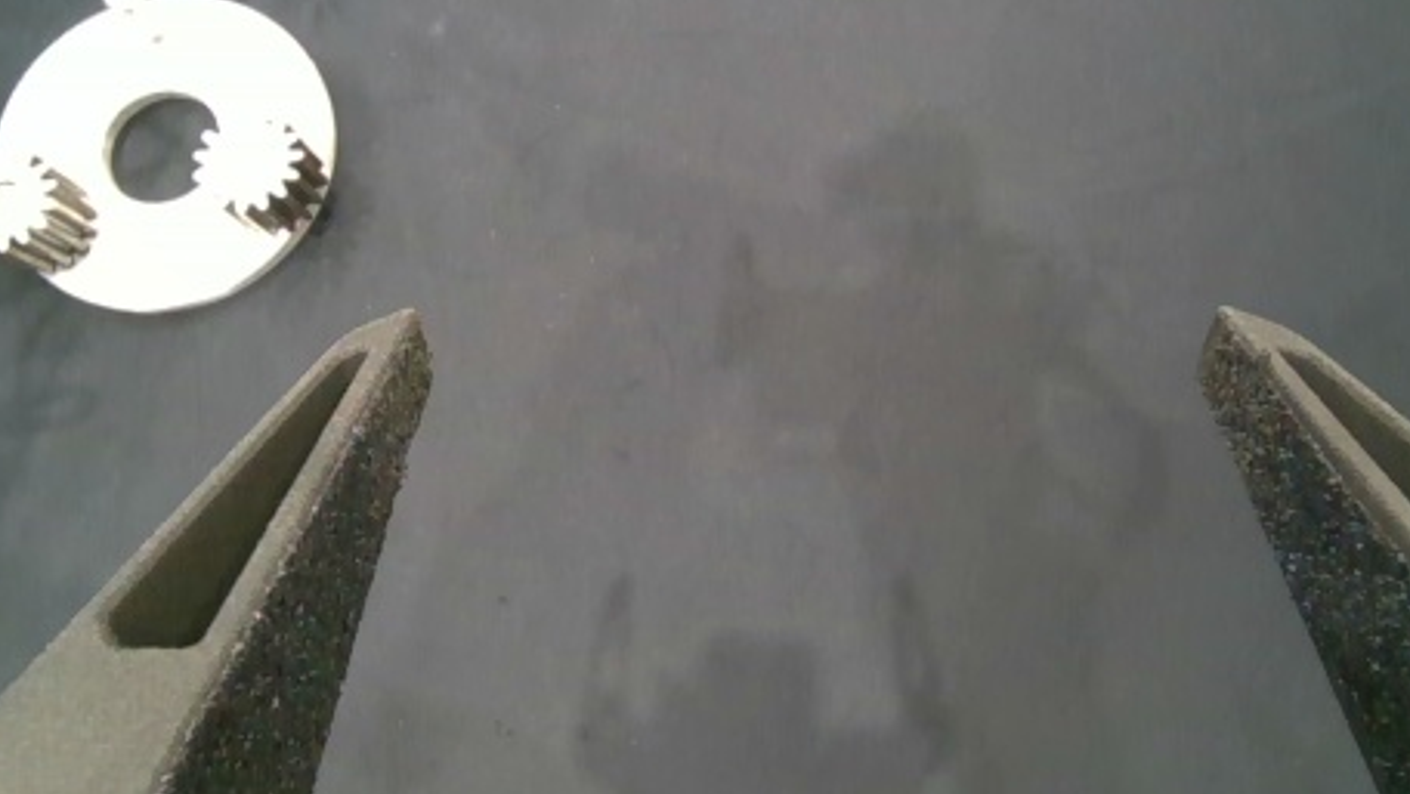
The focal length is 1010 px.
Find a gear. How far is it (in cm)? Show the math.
Position in the image: (23, 217)
Edge pixels: (7, 253), (39, 163)
Size in the image = √((39 − 7)² + (253 − 163)²) = 96 px
Physical size ≈ 3.7 cm
Distance from the camera = focal length × physical size / size in the image = 1010 × 3.7 / 96 = 38.9 cm
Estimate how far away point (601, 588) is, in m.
0.378
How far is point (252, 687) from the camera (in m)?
0.080
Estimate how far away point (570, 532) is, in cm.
38.3
